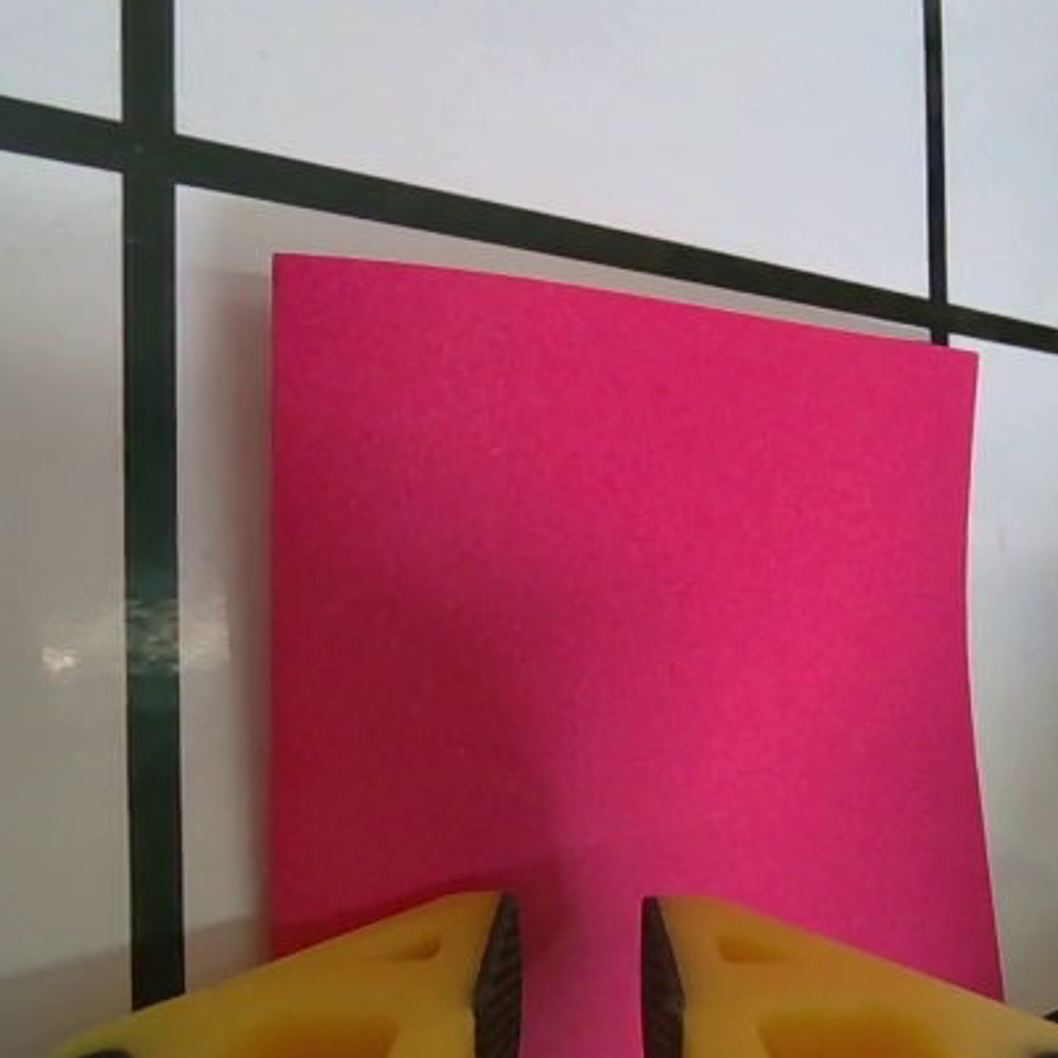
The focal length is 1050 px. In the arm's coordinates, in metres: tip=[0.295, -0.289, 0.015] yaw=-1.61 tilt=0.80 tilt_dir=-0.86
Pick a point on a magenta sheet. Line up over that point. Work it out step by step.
Magenta sheet: at (618, 623)
Going straight down, the gripper lands at: (546, 928)
Gap right in the picture: about 0.008 m
Gap up in the picture: about 0.028 m
Picture right, in the arm's axes = (cos(yaw), sin(yaw)) = (cos(-1.61), sin(-1.61)) = (-0.039, -0.999)
Picture up, in the arm's axes = (-sin(yaw), cos(yaw)) = (0.999, -0.039)
Move = gap right * picture right + gap up * picture up = 0.008 * (-0.039, -0.999) + 0.028 * (0.999, -0.039) = (0.028, -0.009) m
New position = tip + move = (0.295, -0.289) + (0.028, -0.009) = (0.323, -0.298) m
Length of the move = sqrt(0.028^2 + (-0.009)^2) = 0.029 m
Lined up before moving (within 0.02 m)? 0.029 >= 0.02, so no
